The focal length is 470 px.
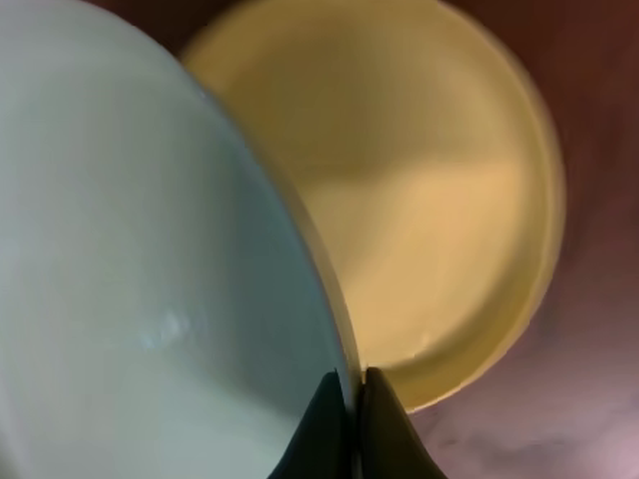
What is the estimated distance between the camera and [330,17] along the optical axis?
216mm

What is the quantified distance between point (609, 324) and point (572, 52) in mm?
111

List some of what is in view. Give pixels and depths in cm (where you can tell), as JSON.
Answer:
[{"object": "yellow plate", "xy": [432, 196], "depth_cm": 20.3}, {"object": "blue plate", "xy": [102, 253]}]

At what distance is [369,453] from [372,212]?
6.11 inches

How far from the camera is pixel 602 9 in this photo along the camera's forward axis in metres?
0.18

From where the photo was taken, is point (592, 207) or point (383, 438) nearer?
point (383, 438)

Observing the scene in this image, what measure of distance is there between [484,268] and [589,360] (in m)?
0.06

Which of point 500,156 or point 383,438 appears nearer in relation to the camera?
point 383,438

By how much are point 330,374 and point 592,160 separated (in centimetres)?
15.3

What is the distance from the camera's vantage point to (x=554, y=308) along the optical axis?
189 mm

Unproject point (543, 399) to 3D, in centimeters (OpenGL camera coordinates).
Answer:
(9.5, -6.8, -19.3)

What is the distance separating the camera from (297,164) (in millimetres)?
226

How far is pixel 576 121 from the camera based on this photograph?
0.18 m

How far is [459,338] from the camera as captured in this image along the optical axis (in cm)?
19.8

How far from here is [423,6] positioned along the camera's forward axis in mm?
198

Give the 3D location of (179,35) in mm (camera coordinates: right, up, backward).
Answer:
(-73, 107, -247)

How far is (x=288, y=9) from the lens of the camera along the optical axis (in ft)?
0.73
